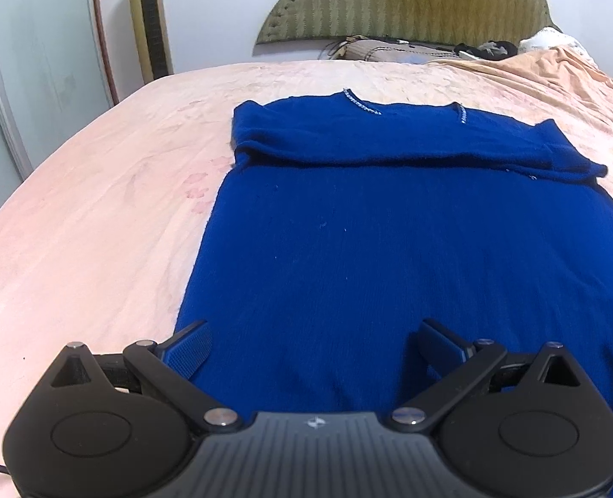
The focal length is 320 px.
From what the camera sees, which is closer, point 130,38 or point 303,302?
point 303,302

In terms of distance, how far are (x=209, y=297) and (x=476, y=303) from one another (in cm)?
15.2

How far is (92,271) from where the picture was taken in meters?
0.198

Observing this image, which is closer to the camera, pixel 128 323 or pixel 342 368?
pixel 342 368

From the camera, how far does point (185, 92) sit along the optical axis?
0.528 meters

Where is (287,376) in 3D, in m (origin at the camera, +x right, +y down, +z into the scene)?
(-0.009, 0.059, 0.140)

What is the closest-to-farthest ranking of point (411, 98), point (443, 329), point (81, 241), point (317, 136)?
1. point (443, 329)
2. point (81, 241)
3. point (317, 136)
4. point (411, 98)

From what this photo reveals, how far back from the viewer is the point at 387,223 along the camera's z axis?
21.9cm

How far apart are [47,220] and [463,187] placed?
40.7cm

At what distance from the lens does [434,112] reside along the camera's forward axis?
39.7 cm

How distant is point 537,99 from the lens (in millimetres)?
508

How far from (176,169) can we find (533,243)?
32.9 centimetres

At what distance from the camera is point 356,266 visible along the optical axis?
18.9cm

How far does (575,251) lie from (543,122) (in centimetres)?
27.6

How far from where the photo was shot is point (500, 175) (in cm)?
27.2

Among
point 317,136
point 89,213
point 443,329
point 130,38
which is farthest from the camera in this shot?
point 130,38

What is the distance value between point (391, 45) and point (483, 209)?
123.8 cm

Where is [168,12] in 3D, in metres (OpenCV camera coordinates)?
(-0.626, -1.054, 1.046)

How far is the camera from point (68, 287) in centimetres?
18.7

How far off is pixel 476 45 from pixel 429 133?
1629 mm

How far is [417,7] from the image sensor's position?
1175mm

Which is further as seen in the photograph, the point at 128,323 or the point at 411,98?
the point at 411,98

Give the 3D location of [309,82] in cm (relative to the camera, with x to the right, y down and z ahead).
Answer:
(0.4, -29.6, 51.8)
